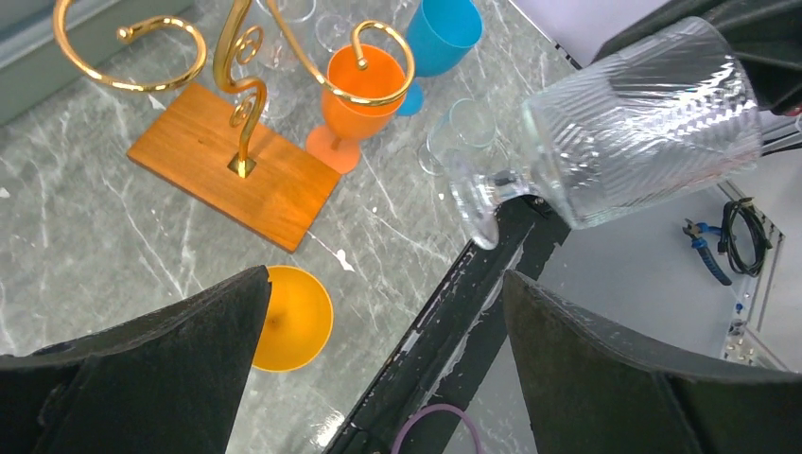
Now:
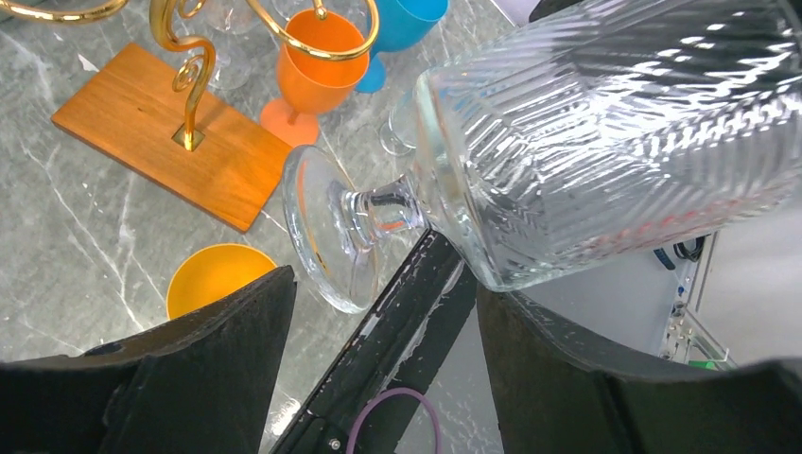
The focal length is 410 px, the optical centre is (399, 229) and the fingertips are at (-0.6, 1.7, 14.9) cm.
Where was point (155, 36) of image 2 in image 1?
[216, 80]
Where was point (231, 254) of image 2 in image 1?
[279, 274]
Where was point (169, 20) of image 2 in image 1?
[229, 68]
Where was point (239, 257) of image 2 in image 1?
[286, 277]
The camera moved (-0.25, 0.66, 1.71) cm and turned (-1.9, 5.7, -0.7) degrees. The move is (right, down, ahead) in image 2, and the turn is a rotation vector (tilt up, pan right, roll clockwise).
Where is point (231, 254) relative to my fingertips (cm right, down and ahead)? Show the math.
Match in image 1: (279, 274)
Lens distortion: small
Without the rotation = (279, 274) rotated by (1.9, -5.7, 0.7) degrees = (233, 260)
Shift in y = 260 - 254 = 6 px, too small to triangulate
Depth by eye: about 31.2 cm
Right of the camera = (x - centre x) * depth / focal length = (231 - 399) * 31.2 / 410 = -12.8 cm
Down from the camera = (y - centre y) * depth / focal length = (254 - 229) * 31.2 / 410 = 1.9 cm
From the fingertips = (right, down, depth) - fingertips = (-12.8, 1.9, 31.2) - (-0.6, 1.7, 14.9) = (-12.2, 0.2, 16.3) cm
Would closing now pinch that exact spot? no
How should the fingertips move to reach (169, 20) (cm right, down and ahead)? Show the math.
Match in image 1: (229, 68)
Lens distortion: small, but the shift is too small to rely on once the turn is undone
Depth by eye: about 25.7 cm
Right of the camera: about -14.6 cm
Down from the camera: about -13.3 cm
From the fingertips = (right, down, depth) - fingertips = (-14.6, -13.3, 25.7) - (-0.6, 1.7, 14.9) = (-14.0, -15.0, 10.8) cm
Would closing now pinch that exact spot? no
